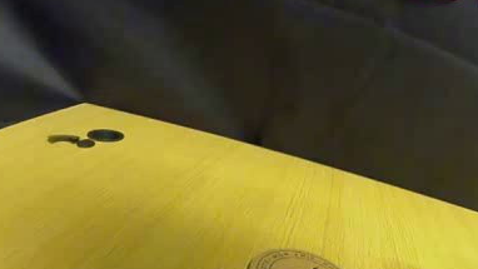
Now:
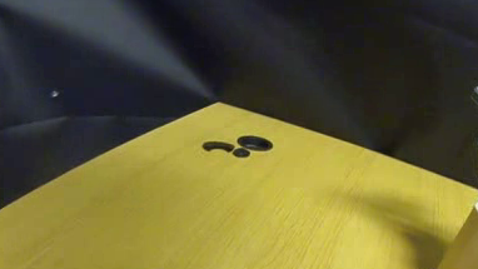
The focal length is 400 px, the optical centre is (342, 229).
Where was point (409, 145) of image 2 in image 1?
[275, 132]
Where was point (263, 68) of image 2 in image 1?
[122, 61]
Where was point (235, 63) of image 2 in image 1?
[100, 60]
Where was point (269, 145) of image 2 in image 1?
[120, 137]
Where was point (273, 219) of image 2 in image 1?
[96, 201]
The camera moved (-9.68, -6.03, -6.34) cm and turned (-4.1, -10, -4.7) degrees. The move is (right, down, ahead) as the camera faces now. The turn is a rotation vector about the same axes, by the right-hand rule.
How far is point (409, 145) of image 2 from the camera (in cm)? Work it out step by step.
Same point in image 1: (275, 132)
Lens distortion: too large to triangulate
Depth: about 65.9 cm
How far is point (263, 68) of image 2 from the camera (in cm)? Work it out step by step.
Same point in image 1: (122, 61)
Lens distortion: too large to triangulate
Depth: about 59.6 cm
